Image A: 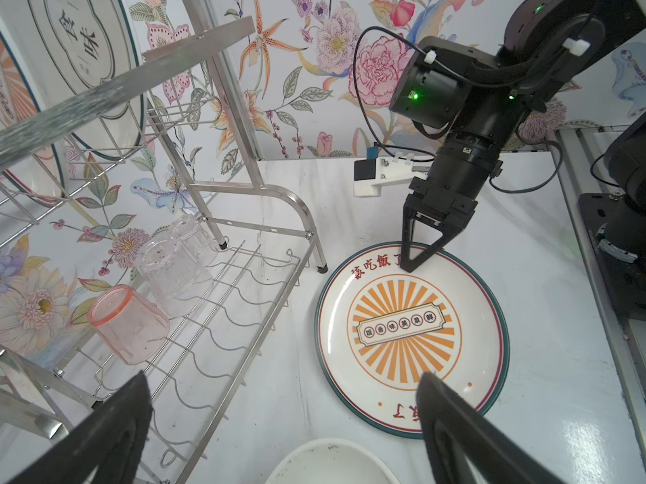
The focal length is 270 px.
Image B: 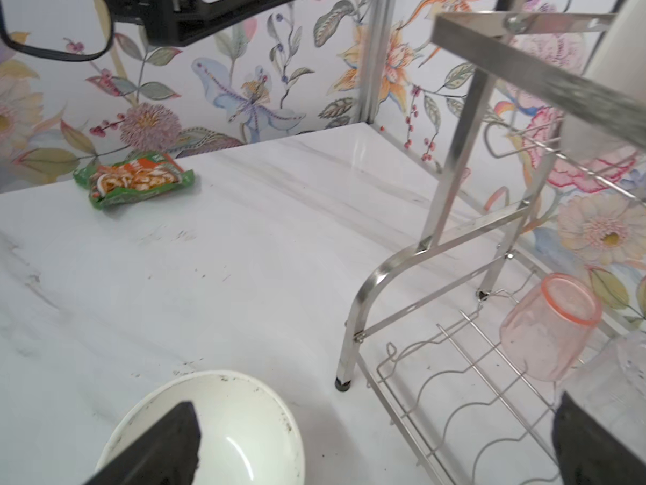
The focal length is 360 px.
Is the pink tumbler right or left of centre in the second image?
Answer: right
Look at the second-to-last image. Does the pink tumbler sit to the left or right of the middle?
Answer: left
